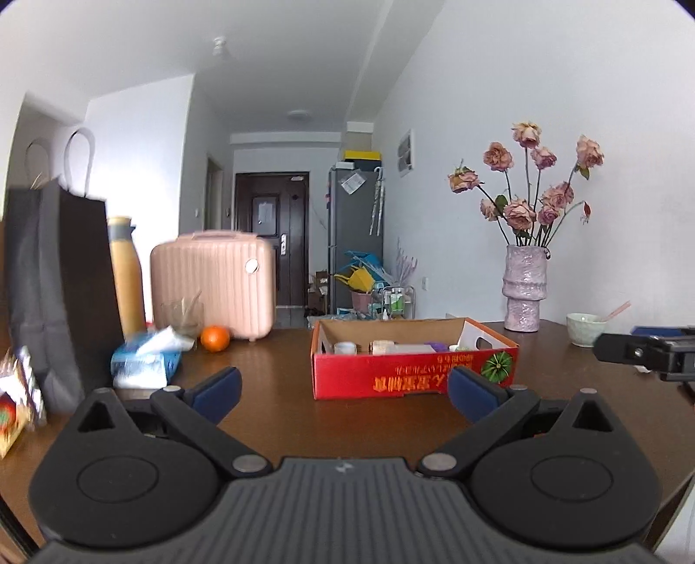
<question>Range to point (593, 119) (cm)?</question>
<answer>64.3 cm</answer>
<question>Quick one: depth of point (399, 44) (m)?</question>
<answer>1.981 m</answer>
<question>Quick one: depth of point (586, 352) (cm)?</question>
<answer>59.3 cm</answer>
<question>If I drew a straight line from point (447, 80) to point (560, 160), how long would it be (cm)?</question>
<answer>114.5 cm</answer>
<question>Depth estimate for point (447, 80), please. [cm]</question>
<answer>160.2 cm</answer>
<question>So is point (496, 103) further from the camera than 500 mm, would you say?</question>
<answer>Yes</answer>
